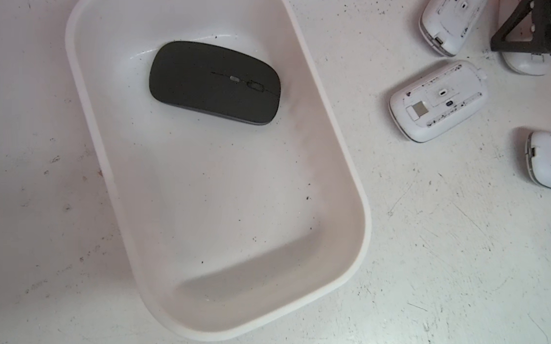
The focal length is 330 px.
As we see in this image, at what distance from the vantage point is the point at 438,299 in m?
0.293

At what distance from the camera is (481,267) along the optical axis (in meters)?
0.309

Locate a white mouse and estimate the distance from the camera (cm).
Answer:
(524, 62), 37.3 cm

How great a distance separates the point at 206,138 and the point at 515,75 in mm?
358

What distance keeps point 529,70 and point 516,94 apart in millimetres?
31

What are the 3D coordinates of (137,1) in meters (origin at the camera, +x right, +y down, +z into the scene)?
(-0.103, -0.119, 0.261)

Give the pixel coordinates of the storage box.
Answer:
(354, 197)

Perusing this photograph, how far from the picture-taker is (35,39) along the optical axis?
0.958 feet

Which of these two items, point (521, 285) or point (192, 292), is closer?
point (192, 292)

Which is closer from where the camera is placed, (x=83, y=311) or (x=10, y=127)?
(x=83, y=311)

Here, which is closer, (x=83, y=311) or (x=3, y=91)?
(x=83, y=311)

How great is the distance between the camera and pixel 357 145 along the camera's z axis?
321 mm

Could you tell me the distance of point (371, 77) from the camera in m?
0.344

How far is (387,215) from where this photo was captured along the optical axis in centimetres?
30.6

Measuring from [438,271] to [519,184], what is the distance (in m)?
0.138

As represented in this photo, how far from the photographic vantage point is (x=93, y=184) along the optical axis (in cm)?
26.8

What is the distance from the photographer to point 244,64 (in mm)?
295

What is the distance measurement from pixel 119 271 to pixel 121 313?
30 millimetres

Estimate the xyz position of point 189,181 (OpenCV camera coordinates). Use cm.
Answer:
(-7.2, 0.8, 28.0)
